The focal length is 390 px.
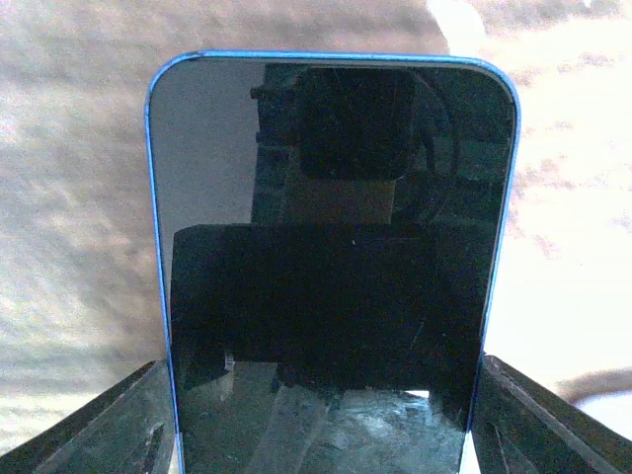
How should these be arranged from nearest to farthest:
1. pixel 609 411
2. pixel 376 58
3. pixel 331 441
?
pixel 376 58 → pixel 331 441 → pixel 609 411

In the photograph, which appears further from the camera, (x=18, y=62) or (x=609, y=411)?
(x=609, y=411)

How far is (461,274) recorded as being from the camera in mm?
80

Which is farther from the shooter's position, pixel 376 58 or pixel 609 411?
pixel 609 411

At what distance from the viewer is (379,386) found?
0.286ft

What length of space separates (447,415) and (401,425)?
0.011 meters

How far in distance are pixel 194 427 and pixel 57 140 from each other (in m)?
0.069

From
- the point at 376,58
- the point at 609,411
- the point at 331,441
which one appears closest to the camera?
the point at 376,58

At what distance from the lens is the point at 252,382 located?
0.284 ft

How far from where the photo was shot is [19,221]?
8.1 cm

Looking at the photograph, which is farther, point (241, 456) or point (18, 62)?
point (241, 456)

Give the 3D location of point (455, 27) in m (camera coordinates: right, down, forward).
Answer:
(0.031, -0.048, 0.086)

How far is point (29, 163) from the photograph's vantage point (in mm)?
78

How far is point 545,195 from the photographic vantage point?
0.104 meters

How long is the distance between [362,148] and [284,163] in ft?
0.049

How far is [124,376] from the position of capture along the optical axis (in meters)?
0.097

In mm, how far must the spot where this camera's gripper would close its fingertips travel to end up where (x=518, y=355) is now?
67

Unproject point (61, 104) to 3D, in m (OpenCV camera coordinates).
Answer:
(-0.051, -0.027, 0.076)

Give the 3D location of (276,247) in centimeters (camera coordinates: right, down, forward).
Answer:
(-0.9, 0.1, 7.8)

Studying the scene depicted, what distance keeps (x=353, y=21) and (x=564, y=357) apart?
0.120 m

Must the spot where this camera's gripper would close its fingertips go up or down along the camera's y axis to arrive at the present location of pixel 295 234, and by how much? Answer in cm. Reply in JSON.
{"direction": "up", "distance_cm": 3.6}

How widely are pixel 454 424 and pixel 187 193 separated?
80 millimetres

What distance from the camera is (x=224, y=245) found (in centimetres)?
7.8

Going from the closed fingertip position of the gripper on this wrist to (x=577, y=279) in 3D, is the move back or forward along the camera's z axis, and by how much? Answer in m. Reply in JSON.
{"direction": "forward", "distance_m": 0.021}

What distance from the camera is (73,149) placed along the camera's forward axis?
79 millimetres

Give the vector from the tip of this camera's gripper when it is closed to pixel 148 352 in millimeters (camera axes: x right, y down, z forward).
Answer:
(-43, -7, 1)

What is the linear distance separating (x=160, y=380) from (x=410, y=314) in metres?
0.057
